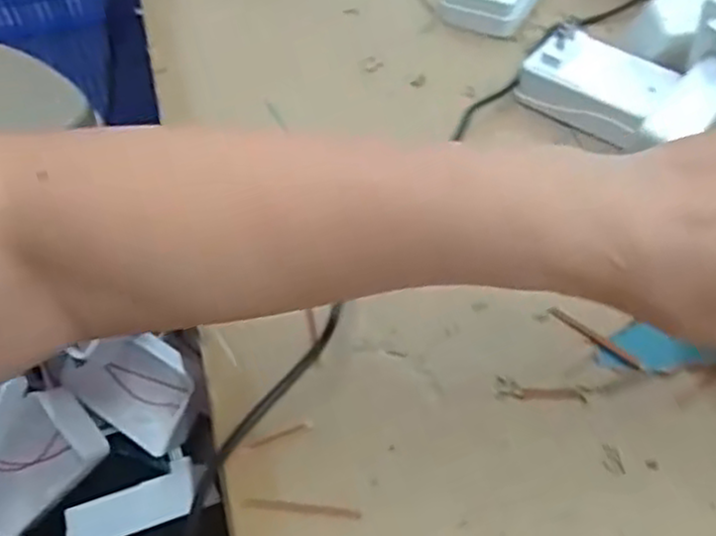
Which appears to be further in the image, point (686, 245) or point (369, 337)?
point (369, 337)

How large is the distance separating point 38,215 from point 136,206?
28mm

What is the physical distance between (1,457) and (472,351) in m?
0.309

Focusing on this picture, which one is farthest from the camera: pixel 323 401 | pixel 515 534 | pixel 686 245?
pixel 323 401

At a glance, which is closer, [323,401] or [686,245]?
[686,245]

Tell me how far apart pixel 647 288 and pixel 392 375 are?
5.03 inches

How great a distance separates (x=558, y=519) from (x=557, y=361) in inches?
2.95

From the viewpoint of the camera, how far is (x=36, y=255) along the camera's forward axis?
22.9 centimetres

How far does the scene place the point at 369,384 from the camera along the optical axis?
0.324m

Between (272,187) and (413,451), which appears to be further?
(413,451)

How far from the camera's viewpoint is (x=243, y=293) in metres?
0.260

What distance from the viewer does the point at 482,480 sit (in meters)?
0.295

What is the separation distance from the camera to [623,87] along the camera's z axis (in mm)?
412

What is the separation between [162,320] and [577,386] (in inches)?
7.14

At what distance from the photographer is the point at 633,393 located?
0.316m

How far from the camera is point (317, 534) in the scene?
11.18 inches

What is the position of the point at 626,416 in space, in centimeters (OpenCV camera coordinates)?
(11.7, 6.5, 30.9)

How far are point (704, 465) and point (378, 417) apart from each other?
138mm

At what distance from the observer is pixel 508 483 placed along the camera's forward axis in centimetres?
29.3

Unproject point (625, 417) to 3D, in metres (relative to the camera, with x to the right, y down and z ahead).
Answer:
(0.116, 0.065, 0.309)

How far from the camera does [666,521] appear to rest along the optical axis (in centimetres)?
28.0

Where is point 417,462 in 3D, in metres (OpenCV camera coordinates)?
(0.025, 0.081, 0.301)

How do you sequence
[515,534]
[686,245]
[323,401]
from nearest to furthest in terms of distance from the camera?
[686,245] < [515,534] < [323,401]
